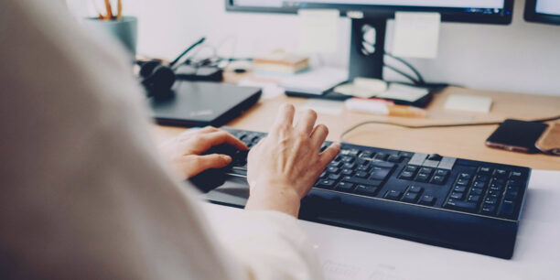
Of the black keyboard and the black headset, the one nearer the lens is the black keyboard.
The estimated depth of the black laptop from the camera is 1.47 metres.
